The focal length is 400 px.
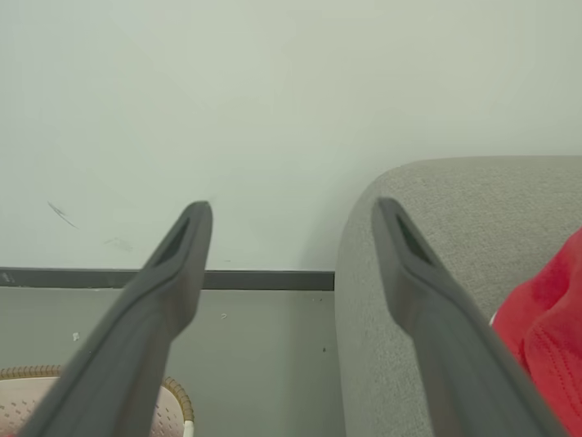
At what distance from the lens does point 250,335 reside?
68.3 cm

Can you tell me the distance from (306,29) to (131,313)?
1.551 feet

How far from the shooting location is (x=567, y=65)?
19.39 inches

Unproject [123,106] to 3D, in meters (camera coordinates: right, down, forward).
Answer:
(-0.232, -0.155, 0.542)

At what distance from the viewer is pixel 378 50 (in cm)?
48.9

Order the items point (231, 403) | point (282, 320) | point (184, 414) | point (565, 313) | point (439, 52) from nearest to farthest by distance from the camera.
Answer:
point (565, 313) < point (184, 414) < point (439, 52) < point (231, 403) < point (282, 320)

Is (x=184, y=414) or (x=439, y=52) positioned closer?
(x=184, y=414)

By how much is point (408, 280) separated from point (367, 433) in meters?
0.280

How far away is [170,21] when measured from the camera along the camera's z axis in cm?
47.2

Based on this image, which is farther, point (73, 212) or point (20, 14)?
point (73, 212)

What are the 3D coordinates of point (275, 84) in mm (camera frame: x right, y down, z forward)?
(-19, -175, 519)

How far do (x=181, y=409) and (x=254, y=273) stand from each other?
330 millimetres

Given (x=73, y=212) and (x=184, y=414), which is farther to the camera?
(x=73, y=212)

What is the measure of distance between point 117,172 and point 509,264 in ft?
1.758

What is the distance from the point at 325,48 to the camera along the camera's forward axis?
0.489m

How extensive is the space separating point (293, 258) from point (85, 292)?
15.75 inches

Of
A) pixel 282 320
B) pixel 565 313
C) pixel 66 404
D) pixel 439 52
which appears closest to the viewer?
pixel 66 404

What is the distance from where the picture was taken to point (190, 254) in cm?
9.0

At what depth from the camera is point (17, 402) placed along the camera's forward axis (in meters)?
0.468

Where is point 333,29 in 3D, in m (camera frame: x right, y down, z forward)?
(0.052, -0.227, 0.475)

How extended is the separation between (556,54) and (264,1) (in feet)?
1.166

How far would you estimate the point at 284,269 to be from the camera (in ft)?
2.410

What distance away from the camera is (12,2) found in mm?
458
